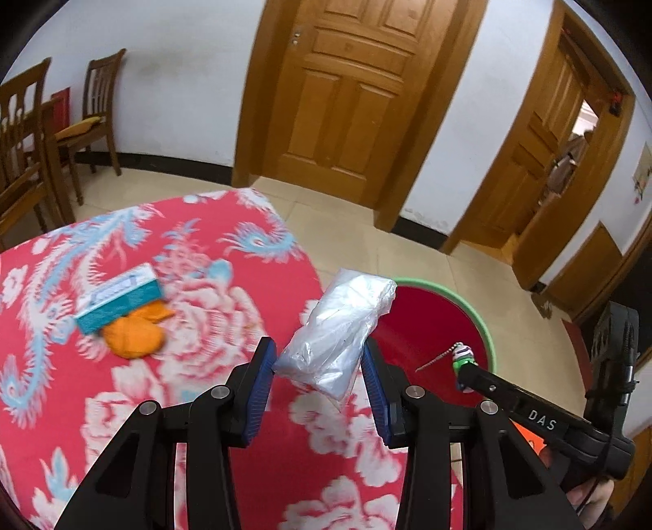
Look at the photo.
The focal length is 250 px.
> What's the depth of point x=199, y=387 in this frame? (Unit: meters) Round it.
That's 0.17 m.
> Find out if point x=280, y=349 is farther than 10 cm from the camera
Yes.
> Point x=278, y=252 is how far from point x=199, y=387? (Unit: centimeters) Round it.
Somewhere around 18 cm.
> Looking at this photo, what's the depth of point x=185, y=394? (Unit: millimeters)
Its depth is about 162 mm.
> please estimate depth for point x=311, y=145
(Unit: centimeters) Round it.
136 cm, roughly.
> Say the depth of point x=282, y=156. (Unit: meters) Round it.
About 1.42 m.
